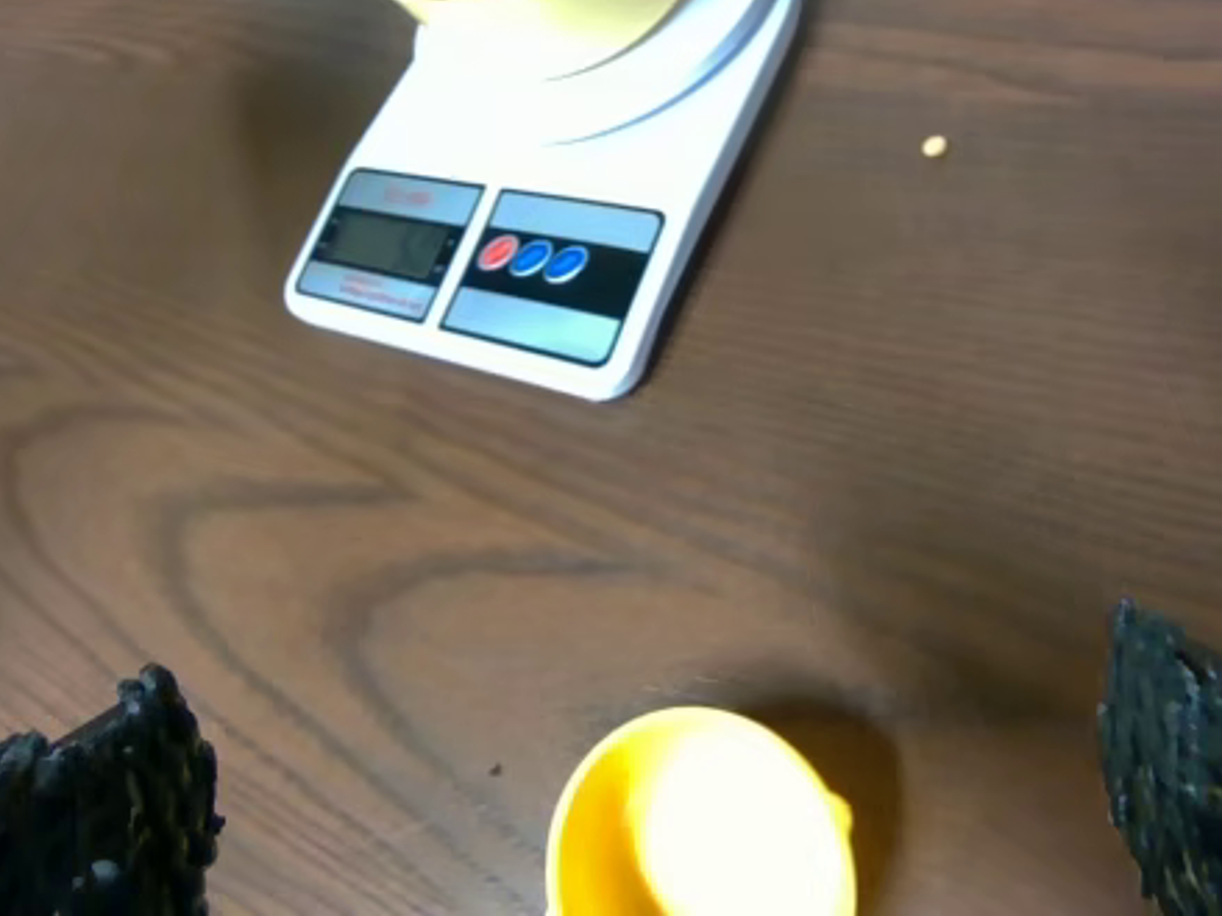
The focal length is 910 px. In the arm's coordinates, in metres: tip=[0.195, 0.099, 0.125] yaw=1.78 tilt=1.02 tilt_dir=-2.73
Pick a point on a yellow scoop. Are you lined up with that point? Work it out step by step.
Yellow scoop: at (700, 828)
Going straight down, the gripper lands at: (796, 861)
Gap right in the image ≈ -0.022 m
Gap up in the image ≈ 0.008 m
Image right, in the arm's axes = (cos(yaw), sin(yaw)) = (cos(1.78), sin(1.78)) = (-0.208, 0.978)
Image up, in the arm's axes = (-sin(yaw), cos(yaw)) = (-0.978, -0.208)
Move = gap right × image right + gap up × image up = -0.022 × (-0.208, 0.978) + 0.008 × (-0.978, -0.208) = (-0.003, -0.023) m
Target = tip + move = (0.195, 0.099) + (-0.003, -0.023) = (0.192, 0.076) m
Distance to move = √((-0.003)² + (-0.023)²) = 0.023 m
Lined up (within 0.02 m)? 0.023 ≥ 0.02, so no
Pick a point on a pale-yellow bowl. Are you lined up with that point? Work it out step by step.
Pale-yellow bowl: at (558, 23)
Going straight down, the gripper lands at: (796, 861)
Gap right in the image ≈ -0.043 m
Gap up in the image ≈ 0.228 m
Image right, in the arm's axes = (cos(yaw), sin(yaw)) = (cos(1.78), sin(1.78)) = (-0.208, 0.978)
Image up, in the arm's axes = (-sin(yaw), cos(yaw)) = (-0.978, -0.208)
Move = gap right × image right + gap up × image up = -0.043 × (-0.208, 0.978) + 0.228 × (-0.978, -0.208) = (-0.214, -0.089) m
Target = tip + move = (0.195, 0.099) + (-0.214, -0.089) = (-0.019, 0.010) m
Distance to move = √((-0.214)² + (-0.089)²) = 0.232 m
Lined up (within 0.02 m)? 0.232 ≥ 0.02, so no
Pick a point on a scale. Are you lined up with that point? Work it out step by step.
Scale: at (496, 251)
Going straight down, the gripper lands at: (796, 861)
Gap right in the image ≈ -0.082 m
Gap up in the image ≈ 0.186 m
Image right, in the arm's axes = (cos(yaw), sin(yaw)) = (cos(1.78), sin(1.78)) = (-0.208, 0.978)
Image up, in the arm's axes = (-sin(yaw), cos(yaw)) = (-0.978, -0.208)
Move = gap right × image right + gap up × image up = -0.082 × (-0.208, 0.978) + 0.186 × (-0.978, -0.208) = (-0.165, -0.119) m
Target = tip + move = (0.195, 0.099) + (-0.165, -0.119) = (0.030, -0.020) m
Distance to move = √((-0.165)² + (-0.119)²) = 0.203 m
Lined up (within 0.02 m)? 0.203 ≥ 0.02, so no
